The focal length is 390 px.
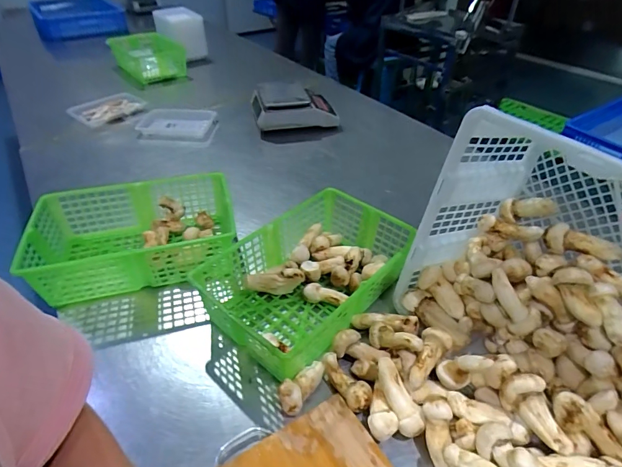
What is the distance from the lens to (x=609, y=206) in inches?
20.58

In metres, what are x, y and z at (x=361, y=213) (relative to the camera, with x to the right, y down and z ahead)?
(0.094, -0.038, 0.732)

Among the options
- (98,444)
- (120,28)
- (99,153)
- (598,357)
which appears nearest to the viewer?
(98,444)

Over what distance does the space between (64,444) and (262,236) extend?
394 mm

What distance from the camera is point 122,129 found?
44.07 inches

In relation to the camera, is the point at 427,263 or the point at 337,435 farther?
the point at 427,263

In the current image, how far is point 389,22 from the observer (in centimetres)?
223.8

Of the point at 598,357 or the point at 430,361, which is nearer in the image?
the point at 598,357

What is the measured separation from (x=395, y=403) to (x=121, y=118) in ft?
3.632

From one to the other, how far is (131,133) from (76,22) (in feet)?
3.933

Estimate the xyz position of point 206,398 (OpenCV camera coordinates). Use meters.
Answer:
(-0.144, 0.228, 0.539)

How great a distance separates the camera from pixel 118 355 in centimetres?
57.9

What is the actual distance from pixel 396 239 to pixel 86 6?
228.4 cm

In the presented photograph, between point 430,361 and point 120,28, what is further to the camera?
point 120,28

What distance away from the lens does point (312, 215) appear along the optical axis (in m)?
0.759

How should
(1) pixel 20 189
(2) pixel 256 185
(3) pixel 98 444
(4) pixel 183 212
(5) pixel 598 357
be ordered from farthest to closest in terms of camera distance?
(1) pixel 20 189, (2) pixel 256 185, (4) pixel 183 212, (5) pixel 598 357, (3) pixel 98 444

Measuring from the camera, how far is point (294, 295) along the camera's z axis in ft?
2.203

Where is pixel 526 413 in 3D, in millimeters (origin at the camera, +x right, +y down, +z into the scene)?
(252, 210, 456)

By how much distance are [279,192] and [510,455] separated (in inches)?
26.24

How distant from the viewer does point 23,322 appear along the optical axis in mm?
265

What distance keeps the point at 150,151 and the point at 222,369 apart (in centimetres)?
71.9

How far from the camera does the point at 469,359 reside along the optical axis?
50.5 centimetres

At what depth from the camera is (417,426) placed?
48.6cm
